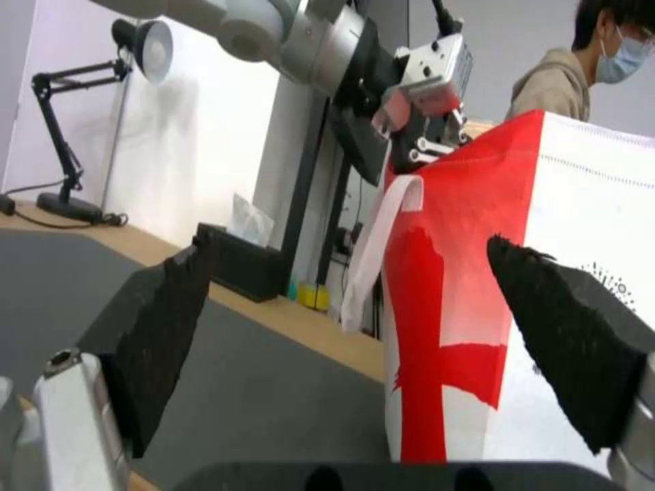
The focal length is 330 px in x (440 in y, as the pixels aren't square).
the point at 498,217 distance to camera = 207 mm.
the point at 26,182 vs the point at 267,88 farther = The point at 26,182.
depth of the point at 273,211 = 1146 mm.
